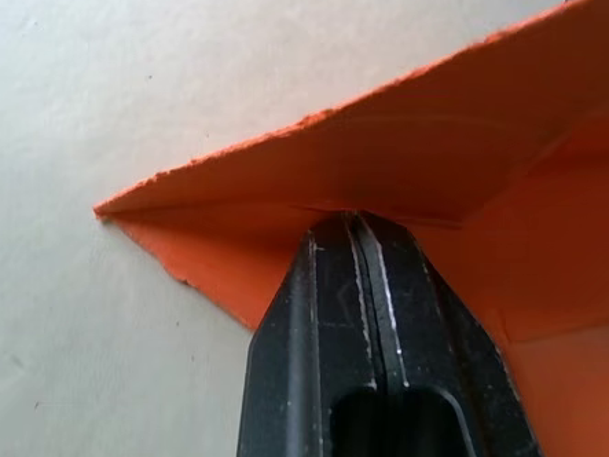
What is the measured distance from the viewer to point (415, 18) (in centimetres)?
11.8

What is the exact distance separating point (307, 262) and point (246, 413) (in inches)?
0.83

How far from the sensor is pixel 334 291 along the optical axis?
0.068m

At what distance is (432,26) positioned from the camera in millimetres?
118

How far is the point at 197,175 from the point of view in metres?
0.086

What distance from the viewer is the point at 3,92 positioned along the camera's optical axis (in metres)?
0.102

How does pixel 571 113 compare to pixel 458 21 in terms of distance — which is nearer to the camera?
pixel 571 113

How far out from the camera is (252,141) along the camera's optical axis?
78 mm

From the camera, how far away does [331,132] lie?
76mm

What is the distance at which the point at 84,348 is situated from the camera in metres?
0.091

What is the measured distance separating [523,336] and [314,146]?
0.180ft

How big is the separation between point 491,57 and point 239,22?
2.67 inches

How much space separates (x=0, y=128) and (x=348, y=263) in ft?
0.237

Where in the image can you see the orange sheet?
(556, 185)

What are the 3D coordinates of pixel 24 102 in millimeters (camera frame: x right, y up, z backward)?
(-54, 24, -102)

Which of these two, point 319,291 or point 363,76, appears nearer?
point 319,291

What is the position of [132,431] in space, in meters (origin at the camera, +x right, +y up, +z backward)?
(-0.027, -0.032, -0.086)

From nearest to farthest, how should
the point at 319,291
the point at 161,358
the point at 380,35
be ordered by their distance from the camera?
the point at 319,291
the point at 161,358
the point at 380,35
